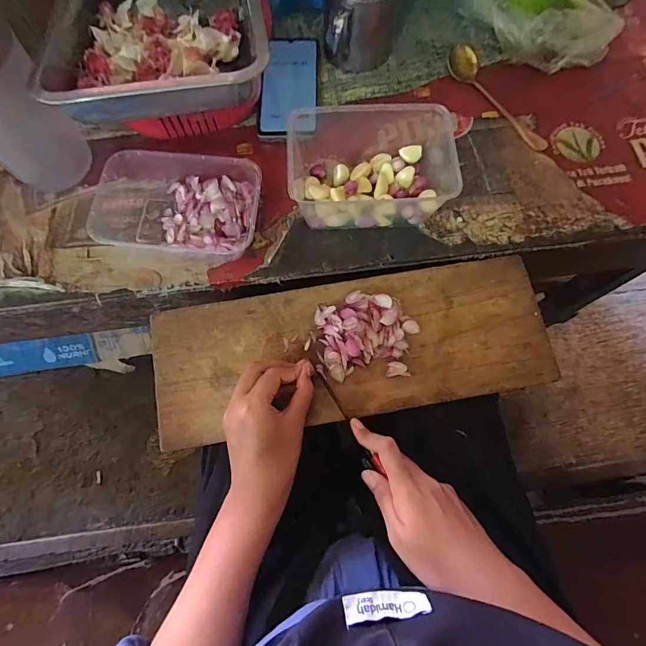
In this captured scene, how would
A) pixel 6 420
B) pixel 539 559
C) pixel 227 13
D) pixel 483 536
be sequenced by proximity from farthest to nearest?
pixel 6 420, pixel 227 13, pixel 539 559, pixel 483 536

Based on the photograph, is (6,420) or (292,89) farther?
(6,420)

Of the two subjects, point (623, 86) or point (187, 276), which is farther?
point (623, 86)

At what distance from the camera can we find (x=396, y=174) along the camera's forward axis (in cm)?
46.7

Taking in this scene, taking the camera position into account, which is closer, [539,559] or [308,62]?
[539,559]

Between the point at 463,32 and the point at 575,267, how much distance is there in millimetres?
494

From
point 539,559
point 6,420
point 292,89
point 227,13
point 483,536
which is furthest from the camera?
point 6,420

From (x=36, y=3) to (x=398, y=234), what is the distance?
50.3 centimetres

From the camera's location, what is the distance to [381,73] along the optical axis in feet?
1.759

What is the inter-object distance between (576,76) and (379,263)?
383mm

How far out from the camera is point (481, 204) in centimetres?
47.3

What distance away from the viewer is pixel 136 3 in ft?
1.485

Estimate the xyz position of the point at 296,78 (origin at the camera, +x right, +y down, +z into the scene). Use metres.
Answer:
(-0.035, -0.316, 0.517)

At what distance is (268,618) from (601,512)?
486mm

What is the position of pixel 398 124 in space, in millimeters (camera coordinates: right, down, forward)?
(96, -251, 509)

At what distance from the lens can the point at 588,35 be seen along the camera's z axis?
499 millimetres

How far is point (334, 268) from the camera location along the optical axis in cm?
44.8

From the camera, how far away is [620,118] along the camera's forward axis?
0.519m

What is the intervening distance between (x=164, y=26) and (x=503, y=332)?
0.503 meters

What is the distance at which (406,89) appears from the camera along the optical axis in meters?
0.529

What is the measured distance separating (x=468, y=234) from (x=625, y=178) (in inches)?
8.16

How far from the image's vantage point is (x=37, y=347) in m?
0.833

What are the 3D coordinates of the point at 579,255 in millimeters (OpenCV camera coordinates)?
(498, -130, 778)
